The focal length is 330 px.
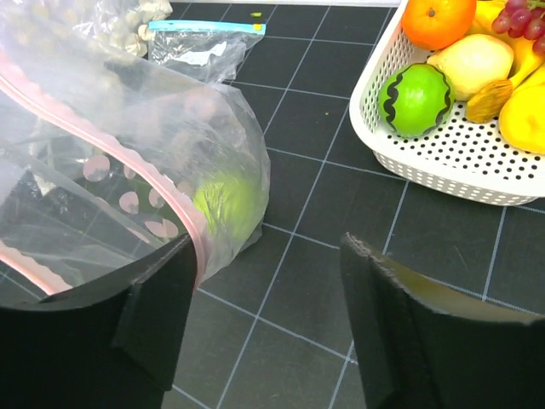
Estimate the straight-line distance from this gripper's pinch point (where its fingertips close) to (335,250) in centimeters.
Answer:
25.6

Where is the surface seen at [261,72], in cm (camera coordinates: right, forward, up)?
(-2.1, 55.2, 21.9)

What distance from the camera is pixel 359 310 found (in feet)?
0.381

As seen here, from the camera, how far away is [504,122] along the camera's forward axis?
358 millimetres

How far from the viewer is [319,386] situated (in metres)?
0.338

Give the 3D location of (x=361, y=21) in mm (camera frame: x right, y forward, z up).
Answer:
(142, 537, 296)

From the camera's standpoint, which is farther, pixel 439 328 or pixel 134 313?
pixel 134 313

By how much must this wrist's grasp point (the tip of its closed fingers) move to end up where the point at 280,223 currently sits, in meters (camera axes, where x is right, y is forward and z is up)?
(0.011, 0.277, -0.007)

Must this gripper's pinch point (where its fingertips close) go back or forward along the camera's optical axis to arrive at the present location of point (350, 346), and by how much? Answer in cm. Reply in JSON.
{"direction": "forward", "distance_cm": 19.6}

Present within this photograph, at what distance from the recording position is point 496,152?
382 millimetres

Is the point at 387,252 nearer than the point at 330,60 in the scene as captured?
Yes

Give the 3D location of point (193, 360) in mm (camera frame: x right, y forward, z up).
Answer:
(-93, 384, -181)

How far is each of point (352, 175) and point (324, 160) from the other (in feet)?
0.141

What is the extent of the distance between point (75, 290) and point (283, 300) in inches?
12.54

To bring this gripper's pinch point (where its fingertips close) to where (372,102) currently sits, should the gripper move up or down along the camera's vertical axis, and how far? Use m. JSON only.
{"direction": "up", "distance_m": 0.141}

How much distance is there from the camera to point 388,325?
88mm

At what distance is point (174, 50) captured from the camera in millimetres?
610

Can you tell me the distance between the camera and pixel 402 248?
0.371 meters

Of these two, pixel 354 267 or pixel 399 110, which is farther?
pixel 399 110

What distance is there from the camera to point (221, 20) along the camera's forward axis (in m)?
0.641

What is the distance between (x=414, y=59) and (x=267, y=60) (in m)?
0.232

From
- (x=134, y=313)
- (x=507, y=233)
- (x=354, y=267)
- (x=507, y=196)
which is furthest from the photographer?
(x=507, y=233)

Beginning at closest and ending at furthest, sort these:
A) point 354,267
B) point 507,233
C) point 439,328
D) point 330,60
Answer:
1. point 439,328
2. point 354,267
3. point 507,233
4. point 330,60

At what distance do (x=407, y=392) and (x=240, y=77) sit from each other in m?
0.550

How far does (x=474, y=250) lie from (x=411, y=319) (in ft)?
1.088

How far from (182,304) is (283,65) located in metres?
0.497

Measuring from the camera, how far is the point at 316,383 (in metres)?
0.340
